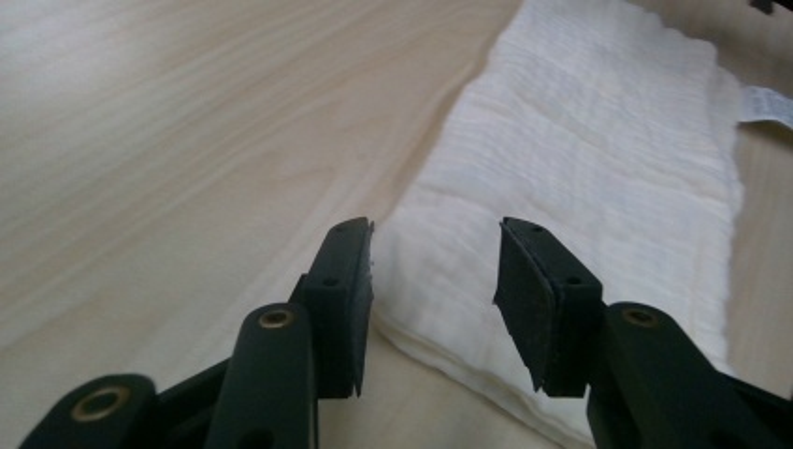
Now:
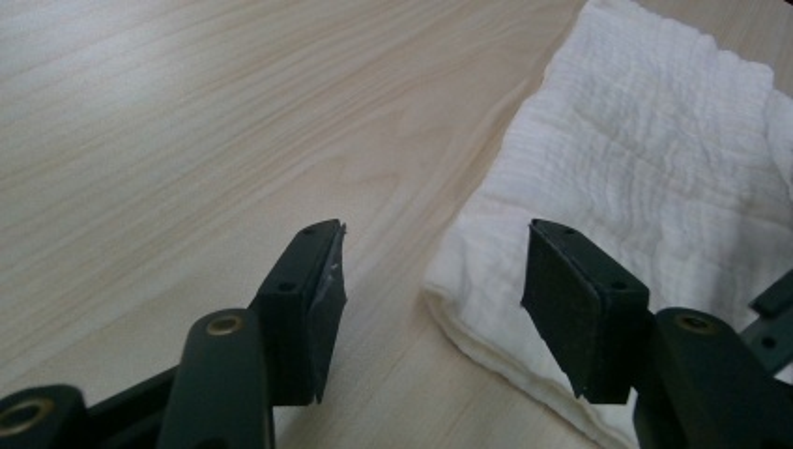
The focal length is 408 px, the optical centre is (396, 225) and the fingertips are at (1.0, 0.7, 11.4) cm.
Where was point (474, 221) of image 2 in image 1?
[409, 213]
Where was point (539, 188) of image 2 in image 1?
[476, 175]
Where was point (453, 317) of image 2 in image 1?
[384, 315]
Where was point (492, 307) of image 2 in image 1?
[426, 301]
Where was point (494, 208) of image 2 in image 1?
[431, 199]
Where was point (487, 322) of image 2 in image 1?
[420, 318]
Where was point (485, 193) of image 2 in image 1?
[422, 184]
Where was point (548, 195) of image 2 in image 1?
[485, 183]
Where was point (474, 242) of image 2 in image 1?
[407, 235]
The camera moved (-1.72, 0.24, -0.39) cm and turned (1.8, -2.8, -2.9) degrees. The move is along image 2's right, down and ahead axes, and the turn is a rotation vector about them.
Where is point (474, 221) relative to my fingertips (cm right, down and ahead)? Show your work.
In image 1: (409, 213)
Lens distortion: small
Corrected for the turn = (409, 213) rotated by (-1.8, 2.8, 2.9) degrees = (429, 227)
Disparity in x = 429 − 474 = -45 px
Pixels from centre = 429 − 396 = 33 px
Depth = (focal length × move right − pixels from centre × move ahead) / disparity = (408 × (-1.72) − 33 × (-0.39)) / (-45) = (-701.76 − (-12.87)) / (-45) = -688.89 / (-45) = 15.3 cm
Right of the camera = (x − centre x) × depth / focal length = (474 − 396) × 15.3 / 408 = 2.9 cm
Down from the camera = (y − centre y) × depth / focal length = (221 − 225) × 15.3 / 408 = -0.1 cm
Offset = (right, down, depth) − fingertips = (2.9, -0.1, 15.3) − (1.0, 0.7, 11.4) = (1.9, -0.8, 3.9) cm
Between the fingers? no
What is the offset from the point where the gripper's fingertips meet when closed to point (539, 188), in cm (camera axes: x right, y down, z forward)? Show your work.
In image 1: (476, 175)
Lens distortion: small
Corrected for the turn = (476, 175) rotated by (-1.8, 2.8, 2.9) degrees = (499, 192)
Disparity in x = 499 − 539 = -40 px
Pixels from centre = 499 − 396 = 103 px
Depth = (focal length × move right − pixels from centre × move ahead) / disparity = (408 × (-1.72) − 103 × (-0.39)) / (-40) = (-701.76 − (-40.17)) / (-40) = -661.59 / (-40) = 16.5 cm
Right of the camera = (x − centre x) × depth / focal length = (539 − 396) × 16.5 / 408 = 5.8 cm
Down from the camera = (y − centre y) × depth / focal length = (188 − 225) × 16.5 / 408 = -1.5 cm
Offset = (right, down, depth) − fingertips = (5.8, -1.5, 16.5) − (1.0, 0.7, 11.4) = (4.8, -2.2, 5.1) cm
Between the fingers? no
